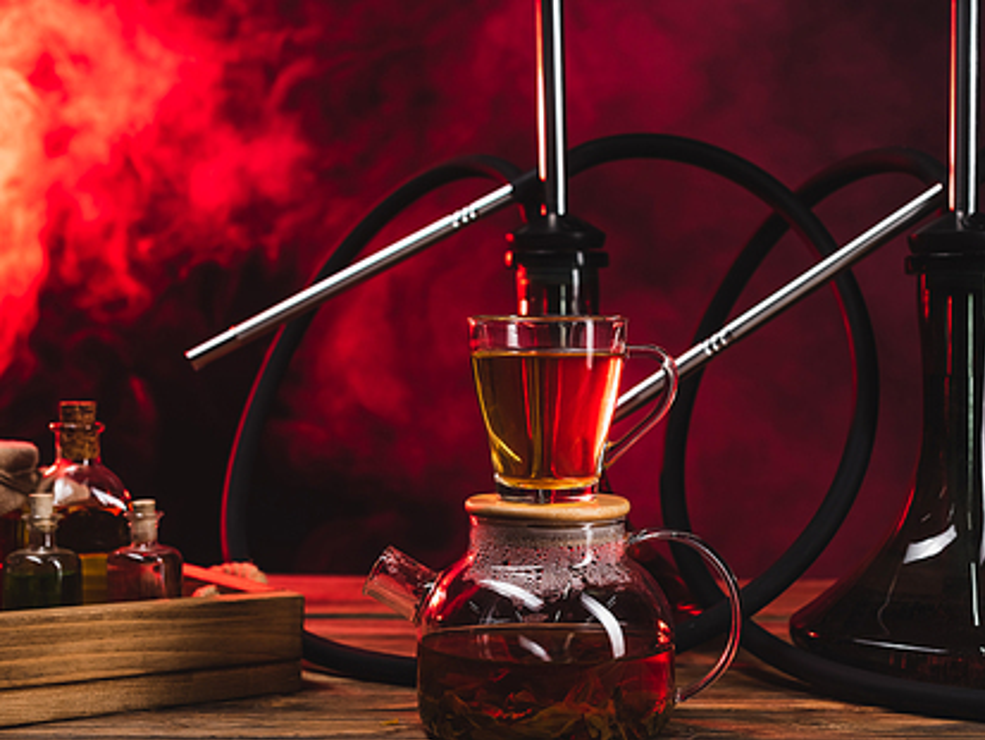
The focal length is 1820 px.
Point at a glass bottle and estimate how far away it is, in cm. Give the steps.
Location: (967, 514)
Endpoints: (957, 232), (967, 686)
Size in the image = sqrt((967 - 957)^2 + (686 - 232)^2) = 454 px
True size ≈ 27.2 cm
Distance from the camera = focal length * true size / size in the image = 1820 * 27.2 / 454 = 109.0 cm
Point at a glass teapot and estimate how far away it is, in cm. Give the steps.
Location: (547, 629)
Endpoints: (366, 590), (738, 638)
Size in the image = sqrt((738 - 366)^2 + (638 - 590)^2) = 375 px
True size ≈ 20.2 cm
Distance from the camera = focal length * true size / size in the image = 1820 * 20.2 / 375 = 98.0 cm
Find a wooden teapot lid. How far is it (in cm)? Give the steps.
Location: (549, 509)
Endpoints: (463, 504), (628, 509)
Size in the image = sqrt((628 - 463)^2 + (509 - 504)^2) = 165 px
True size ≈ 8.9 cm
Distance from the camera = focal length * true size / size in the image = 1820 * 8.9 / 165 = 98.2 cm
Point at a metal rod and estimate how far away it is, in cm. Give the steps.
Location: (347, 278)
Endpoints: (191, 361), (511, 192)
Size in the image = sqrt((511 - 191)^2 + (361 - 192)^2) = 362 px
True size ≈ 22.9 cm
Distance from the camera = focal length * true size / size in the image = 1820 * 22.9 / 362 = 115.1 cm
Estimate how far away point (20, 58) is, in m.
1.656
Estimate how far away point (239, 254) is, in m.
1.636
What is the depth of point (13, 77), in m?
1.658
